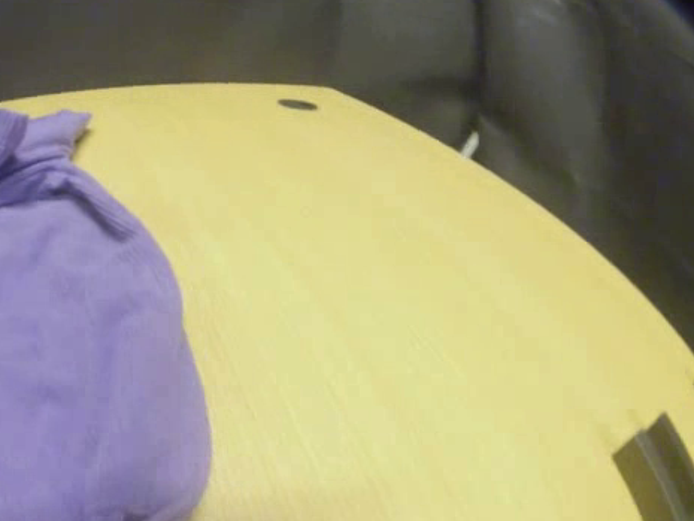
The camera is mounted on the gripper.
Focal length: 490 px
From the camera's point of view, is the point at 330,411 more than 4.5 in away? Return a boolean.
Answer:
true
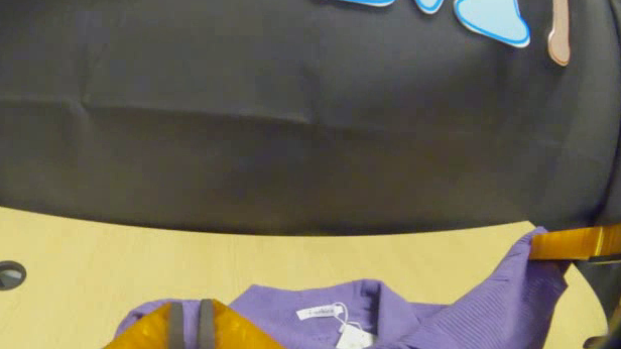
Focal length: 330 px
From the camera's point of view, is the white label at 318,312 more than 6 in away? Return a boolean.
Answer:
true
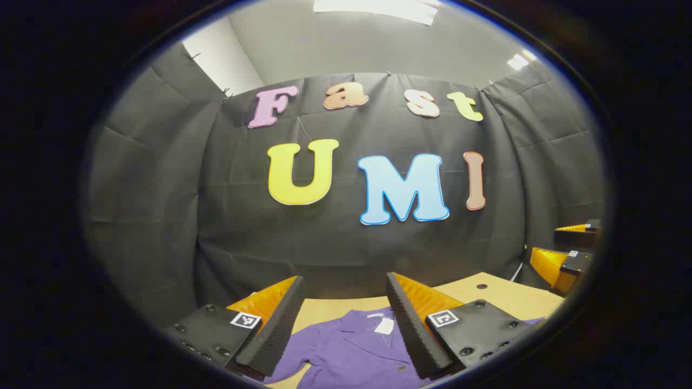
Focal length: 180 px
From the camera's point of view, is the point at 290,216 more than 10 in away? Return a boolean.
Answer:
true
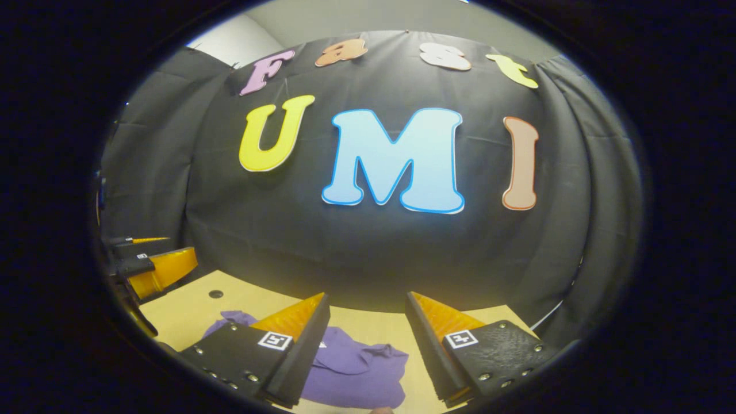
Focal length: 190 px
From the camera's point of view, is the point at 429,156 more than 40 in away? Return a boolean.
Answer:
false
